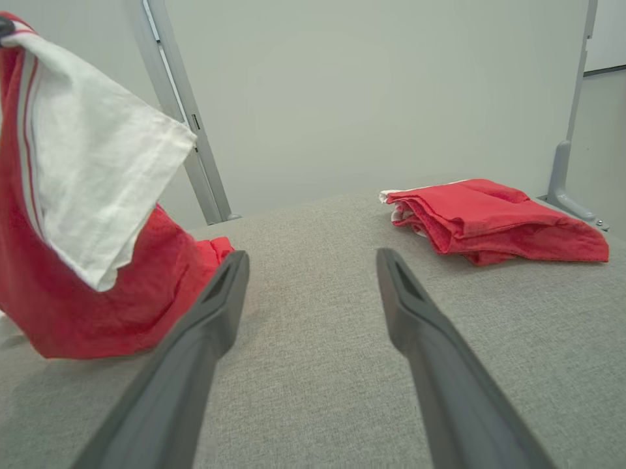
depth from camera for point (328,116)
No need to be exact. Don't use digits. Seventy-eight centimetres.
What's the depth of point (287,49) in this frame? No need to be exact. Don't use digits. Seventy centimetres.
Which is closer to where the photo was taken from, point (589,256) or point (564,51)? Point (589,256).
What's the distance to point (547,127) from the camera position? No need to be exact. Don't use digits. Eighty-eight centimetres.
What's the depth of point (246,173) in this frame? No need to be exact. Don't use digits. Eighty-one centimetres.
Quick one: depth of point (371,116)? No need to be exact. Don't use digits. Seventy-nine centimetres.
